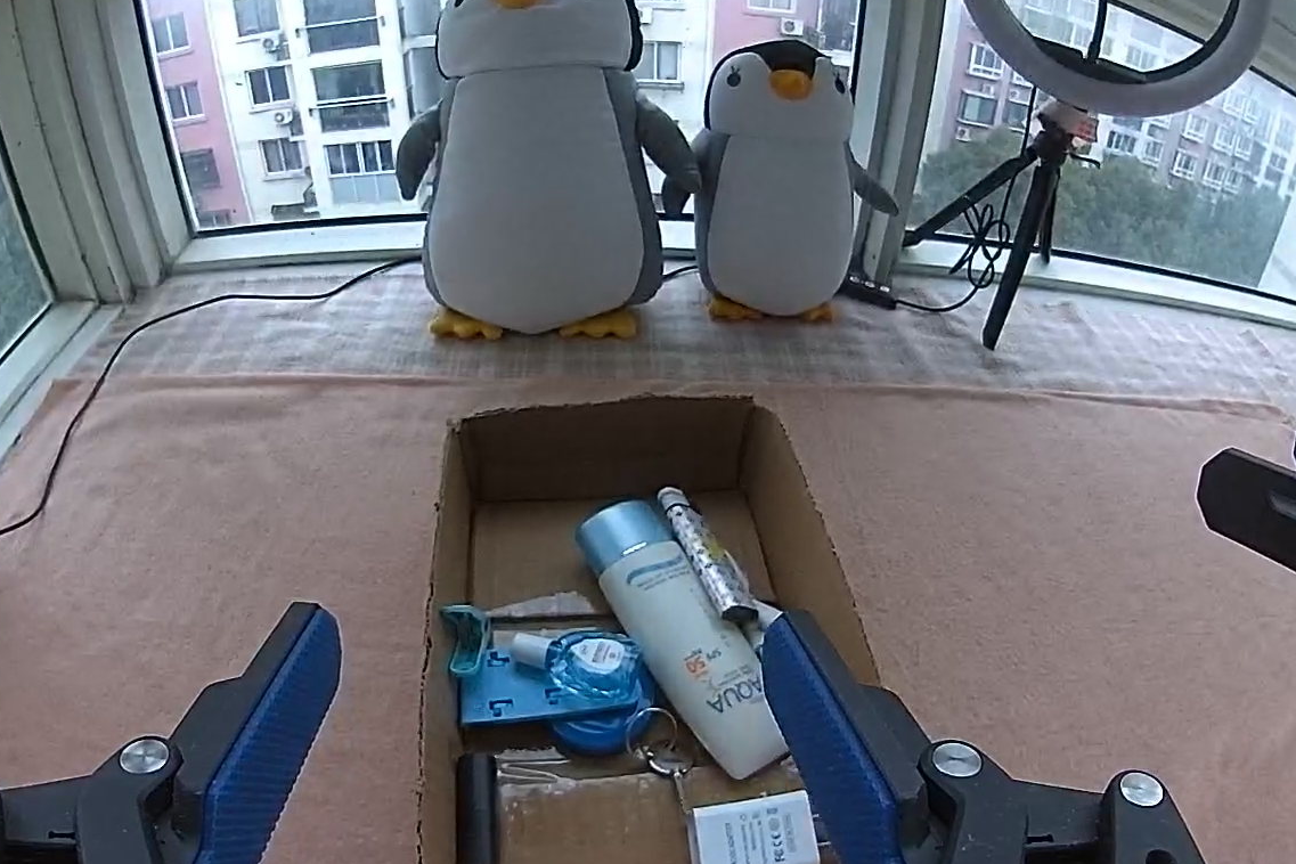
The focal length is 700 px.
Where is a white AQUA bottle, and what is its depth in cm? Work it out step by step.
Location: (679, 640)
Edge pixels: (645, 663), (720, 613)
Apparent span = √((720 − 645)² + (663 − 613)²) = 90 px
Actual span ≈ 4.0 cm
Distance from the camera = focal length × actual span / apparent span = 700 × 4.0 / 90 = 31.1 cm
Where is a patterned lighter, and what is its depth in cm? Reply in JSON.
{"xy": [702, 560], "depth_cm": 31.7}
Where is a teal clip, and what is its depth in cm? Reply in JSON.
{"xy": [465, 636], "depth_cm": 30.2}
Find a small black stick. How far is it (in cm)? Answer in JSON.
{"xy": [477, 810], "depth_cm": 24.9}
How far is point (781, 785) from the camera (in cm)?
26.0
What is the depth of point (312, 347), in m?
0.526
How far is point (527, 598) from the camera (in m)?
0.341
